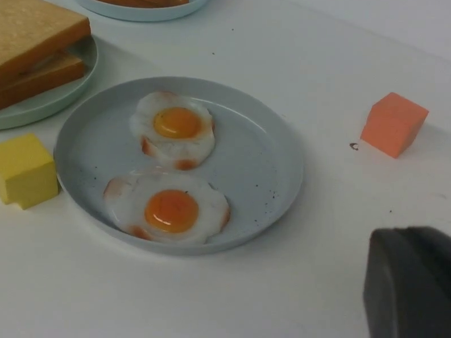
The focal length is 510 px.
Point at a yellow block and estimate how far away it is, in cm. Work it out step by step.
Location: (21, 165)
Edge pixels: (10, 139), (34, 204)
Apparent span = sqrt((34 - 10)^2 + (204 - 139)^2) = 69 px
Real span ≈ 4.8 cm
Depth = focal length * real span / apparent span = 510 * 4.8 / 69 = 35.5 cm
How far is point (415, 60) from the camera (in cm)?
55.9
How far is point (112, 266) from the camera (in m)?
0.328
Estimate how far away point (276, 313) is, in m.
0.314
